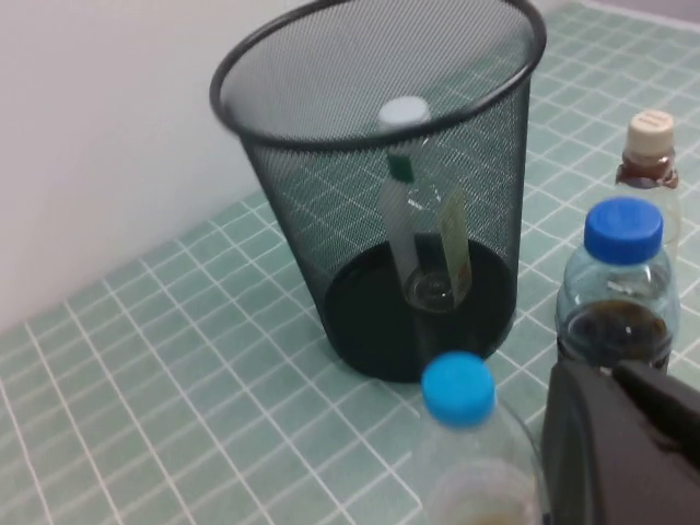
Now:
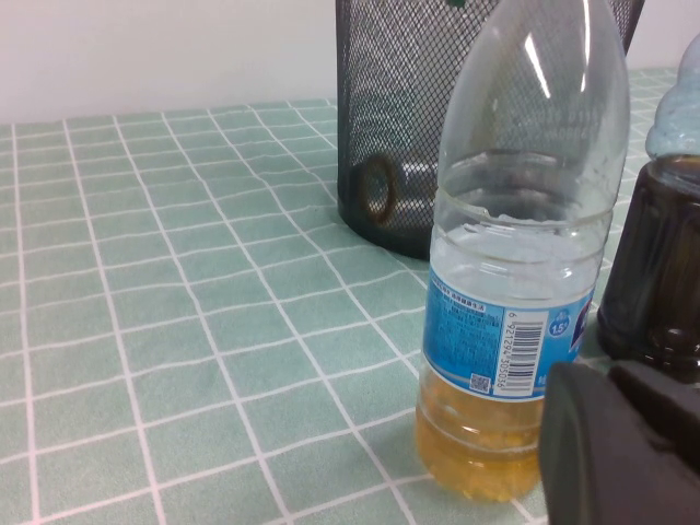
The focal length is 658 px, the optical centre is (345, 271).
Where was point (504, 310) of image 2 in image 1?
out of view
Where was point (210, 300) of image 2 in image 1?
[264, 490]
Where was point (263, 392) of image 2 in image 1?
out of view
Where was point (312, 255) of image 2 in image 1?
[325, 410]
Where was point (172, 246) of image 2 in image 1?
[214, 436]
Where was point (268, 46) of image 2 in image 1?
[210, 166]
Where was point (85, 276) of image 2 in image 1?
[163, 495]
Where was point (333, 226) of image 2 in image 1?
[332, 367]
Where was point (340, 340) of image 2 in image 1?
[373, 501]
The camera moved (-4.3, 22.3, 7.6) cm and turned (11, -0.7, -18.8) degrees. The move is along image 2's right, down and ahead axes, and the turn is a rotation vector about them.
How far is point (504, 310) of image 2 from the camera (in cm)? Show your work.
Match in image 1: out of view, so can't triangulate
Depth ≈ 23.3 cm
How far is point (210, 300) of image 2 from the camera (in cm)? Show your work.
Match in image 1: (264, 490)
Lens distortion: small
Corrected for the turn = (264, 490) rotated by (-11, 0.7, 18.8) degrees = (172, 598)
Shift in y = 598 − 300 = 298 px
Pixels from centre = 598 − 271 = 327 px
Depth = (focal length × move down − pixels from centre × move ahead) ÷ shift = (658 × 22.3 − 327 × 7.6) ÷ 298 = (14673.4 − 2485.2) ÷ 298 = 12188.2 ÷ 298 = 40.9 cm
